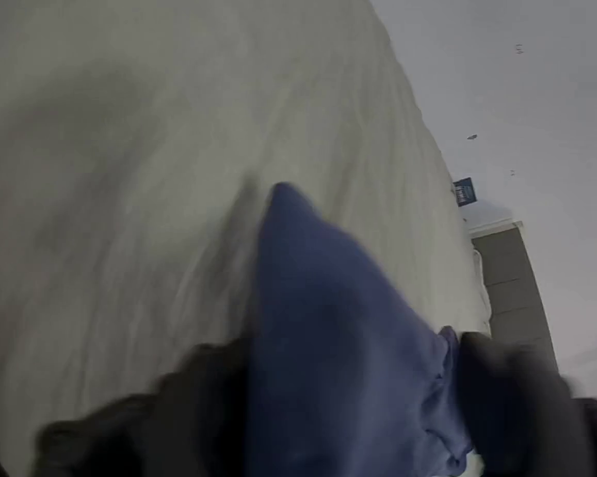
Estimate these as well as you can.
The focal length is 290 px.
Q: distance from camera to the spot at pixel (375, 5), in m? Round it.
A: 0.76 metres
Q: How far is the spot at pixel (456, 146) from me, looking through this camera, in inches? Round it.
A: 43 inches
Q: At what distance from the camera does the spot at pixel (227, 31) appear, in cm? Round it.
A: 11 centimetres
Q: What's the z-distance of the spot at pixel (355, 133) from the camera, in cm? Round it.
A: 24 centimetres
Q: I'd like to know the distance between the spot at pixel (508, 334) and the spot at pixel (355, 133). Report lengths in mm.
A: 1209 millimetres
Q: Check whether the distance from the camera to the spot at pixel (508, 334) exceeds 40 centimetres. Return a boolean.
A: True
